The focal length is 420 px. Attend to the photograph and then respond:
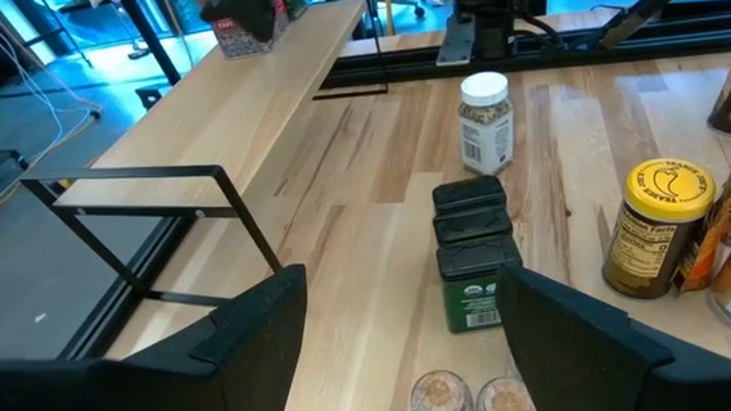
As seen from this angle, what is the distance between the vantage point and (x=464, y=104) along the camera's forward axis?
0.425m

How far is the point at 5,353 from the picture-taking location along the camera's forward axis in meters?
1.529

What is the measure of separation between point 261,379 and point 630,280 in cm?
33.6

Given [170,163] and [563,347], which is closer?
[563,347]

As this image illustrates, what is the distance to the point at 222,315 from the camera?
0.075 m

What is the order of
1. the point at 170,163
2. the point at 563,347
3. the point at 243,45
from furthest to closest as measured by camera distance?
the point at 243,45
the point at 170,163
the point at 563,347

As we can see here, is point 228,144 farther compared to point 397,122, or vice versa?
point 397,122

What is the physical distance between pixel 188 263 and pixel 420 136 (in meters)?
0.334

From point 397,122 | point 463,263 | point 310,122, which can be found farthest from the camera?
point 310,122

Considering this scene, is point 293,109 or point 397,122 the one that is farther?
point 397,122

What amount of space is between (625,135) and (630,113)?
4.2 centimetres

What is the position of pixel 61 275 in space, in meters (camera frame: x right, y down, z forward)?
(-1.355, 0.311, 1.798)

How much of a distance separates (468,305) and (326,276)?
0.523 ft

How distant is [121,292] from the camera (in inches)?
17.79

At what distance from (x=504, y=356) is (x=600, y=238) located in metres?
0.150

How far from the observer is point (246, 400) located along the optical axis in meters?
0.067

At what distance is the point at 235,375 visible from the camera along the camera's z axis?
2.47 inches

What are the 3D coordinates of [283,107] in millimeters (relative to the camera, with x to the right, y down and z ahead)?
(-78, -93, 393)

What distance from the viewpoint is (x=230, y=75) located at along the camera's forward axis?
1.564 ft

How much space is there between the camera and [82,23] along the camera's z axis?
11.945ft

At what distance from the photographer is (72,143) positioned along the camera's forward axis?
272.4 cm

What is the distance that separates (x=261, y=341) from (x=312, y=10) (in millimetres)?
580

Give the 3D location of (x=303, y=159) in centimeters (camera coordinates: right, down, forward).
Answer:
(-8.7, -6.4, 58.5)
